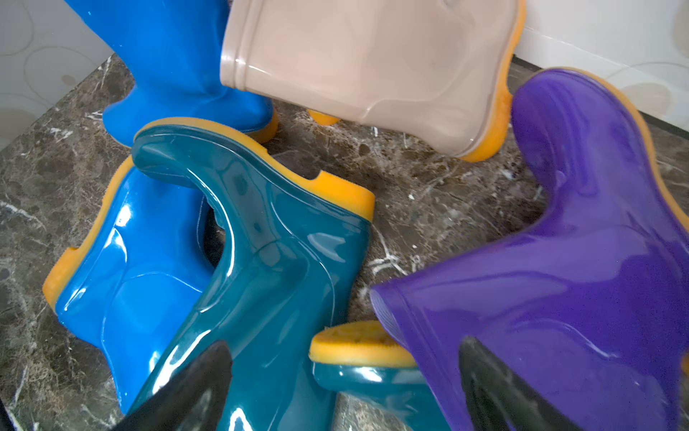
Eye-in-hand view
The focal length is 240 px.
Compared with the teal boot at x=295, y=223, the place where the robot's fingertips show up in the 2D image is lower.
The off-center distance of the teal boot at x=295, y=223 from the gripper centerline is 5 cm to the left.
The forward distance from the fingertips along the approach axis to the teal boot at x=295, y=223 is 15 cm.
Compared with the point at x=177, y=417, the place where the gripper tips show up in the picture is higher.
